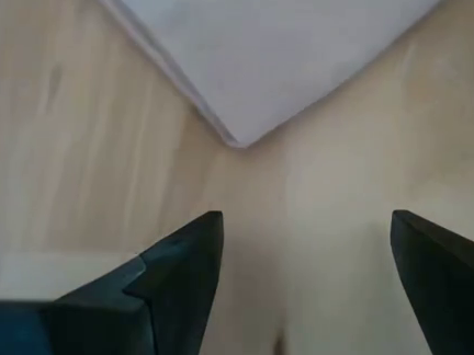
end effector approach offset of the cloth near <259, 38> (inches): 1.9
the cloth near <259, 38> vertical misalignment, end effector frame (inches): 2.2 up
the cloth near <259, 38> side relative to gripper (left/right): left
